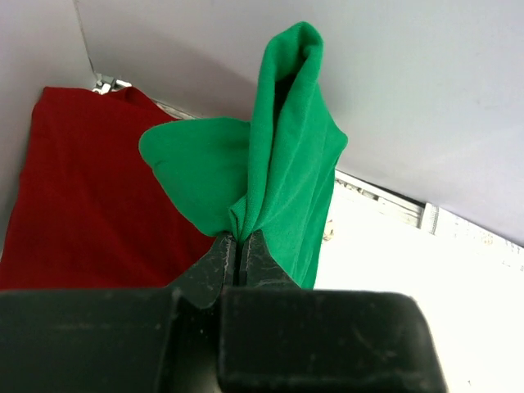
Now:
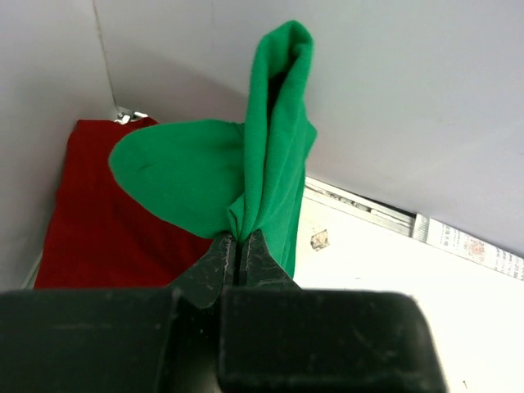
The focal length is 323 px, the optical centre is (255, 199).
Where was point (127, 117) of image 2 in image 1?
[107, 86]
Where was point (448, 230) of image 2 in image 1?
[457, 221]
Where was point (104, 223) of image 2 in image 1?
[79, 211]
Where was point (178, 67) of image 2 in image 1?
[167, 26]
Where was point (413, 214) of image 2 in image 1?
[423, 204]
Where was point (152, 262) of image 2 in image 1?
[136, 257]
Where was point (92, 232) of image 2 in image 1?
[64, 222]
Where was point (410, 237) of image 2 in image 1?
[418, 227]
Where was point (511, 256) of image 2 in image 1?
[519, 249]
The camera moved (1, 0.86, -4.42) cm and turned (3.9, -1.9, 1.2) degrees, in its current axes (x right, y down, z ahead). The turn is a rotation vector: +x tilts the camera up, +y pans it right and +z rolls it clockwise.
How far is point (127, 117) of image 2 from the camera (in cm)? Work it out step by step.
Same point in image 1: (107, 86)
Lens distortion: small
Without the rotation = (107, 86) rotated by (-3.9, 1.9, -1.2) degrees = (121, 114)
Shift in x = 121 - 127 = -6 px, too small to triangulate
Depth by eye ≈ 40.7 cm
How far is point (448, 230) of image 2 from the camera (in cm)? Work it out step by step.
Same point in image 1: (457, 221)
Lens distortion: small
Without the rotation = (457, 221) rotated by (-3.9, 1.9, -1.2) degrees = (474, 239)
Shift in x = 474 - 448 = 26 px
Pixels from centre = 474 - 255 = 219 px
Depth = (focal length × move right - pixels from centre × move ahead) / shift = (323 × 1 - 219 × (-4.42)) / 26 = (323 - (-967.98)) / 26 = 1290.98 / 26 = 49.7 cm
